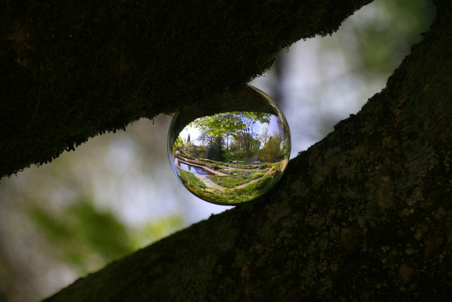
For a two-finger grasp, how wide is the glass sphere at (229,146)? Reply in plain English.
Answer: The physical width of the glass sphere at (229,146) comes out to 8.0 cm.
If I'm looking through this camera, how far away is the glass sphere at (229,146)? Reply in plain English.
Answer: The distance between the lens and the glass sphere at (229,146) is 24.6 cm.
